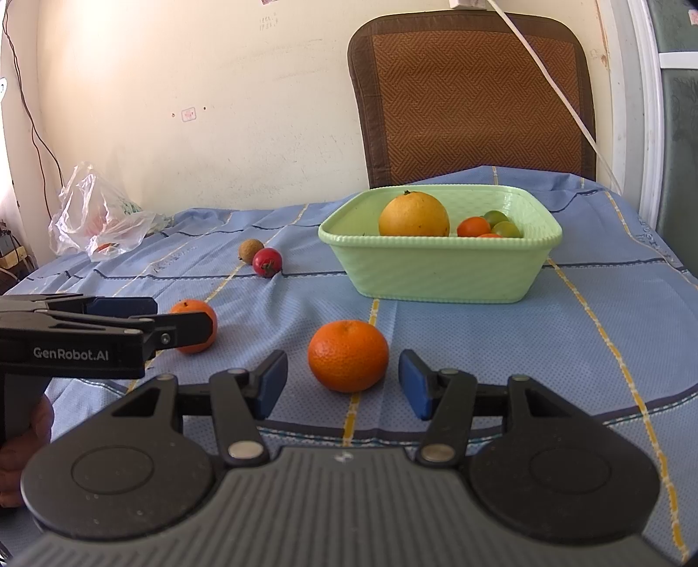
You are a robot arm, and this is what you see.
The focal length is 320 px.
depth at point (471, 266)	7 in
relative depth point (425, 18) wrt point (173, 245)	-5 in
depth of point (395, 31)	14 in
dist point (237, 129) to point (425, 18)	14 in
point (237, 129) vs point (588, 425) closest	point (588, 425)
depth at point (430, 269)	8 in
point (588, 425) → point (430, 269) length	6 in
